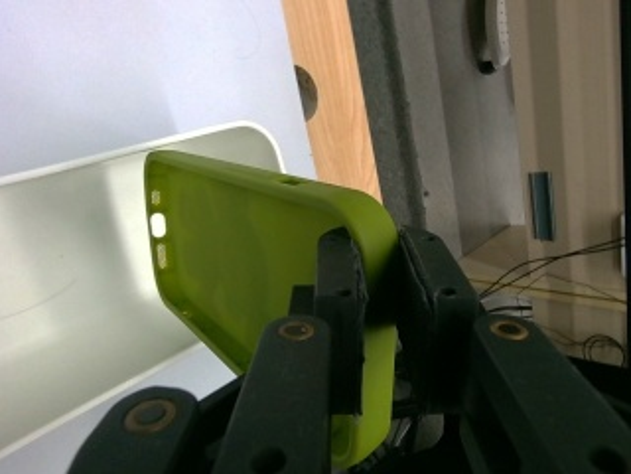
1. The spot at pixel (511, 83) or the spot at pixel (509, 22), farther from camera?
The spot at pixel (511, 83)
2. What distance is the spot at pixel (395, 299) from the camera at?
About 0.10 m
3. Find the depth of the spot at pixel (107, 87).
About 0.26 m
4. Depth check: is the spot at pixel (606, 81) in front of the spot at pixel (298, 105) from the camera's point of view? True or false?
False
